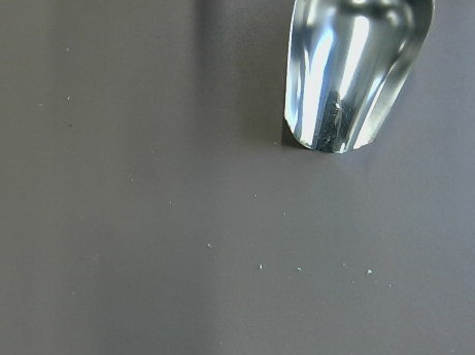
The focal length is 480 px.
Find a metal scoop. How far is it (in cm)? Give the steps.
Position in the image: (364, 5)
Opposite edges: (292, 21), (407, 73)
Size in the image = sqrt((407 - 292)**2 + (73 - 21)**2) = 126 px
Physical size ~ 9.4 cm
Depth = focal length * physical size / size in the image = 480 * 9.4 / 126 = 35.8 cm
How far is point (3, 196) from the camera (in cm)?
39.8
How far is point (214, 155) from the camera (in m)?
0.38
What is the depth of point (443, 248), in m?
0.36
